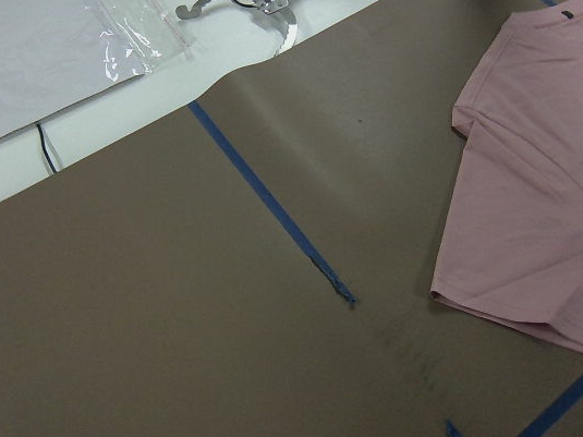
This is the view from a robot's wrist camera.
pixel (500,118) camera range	48.9cm.
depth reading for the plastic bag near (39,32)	67.1cm.
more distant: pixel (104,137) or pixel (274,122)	Pixel (104,137).
